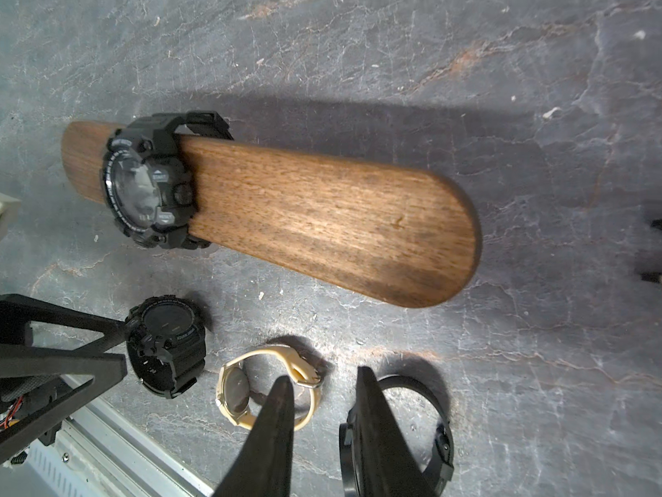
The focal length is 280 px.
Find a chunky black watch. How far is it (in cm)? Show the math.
Location: (146, 178)
Endpoints: (146, 246), (175, 113)
Span in the image = √((175 - 146)² + (246 - 113)²) = 136 px
True span ≈ 6.7 cm
Depth = focal length × true span / span in the image = 280 × 6.7 / 136 = 13.8 cm
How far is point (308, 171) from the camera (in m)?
0.116
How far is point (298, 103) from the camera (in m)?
0.218
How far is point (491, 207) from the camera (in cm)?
16.5
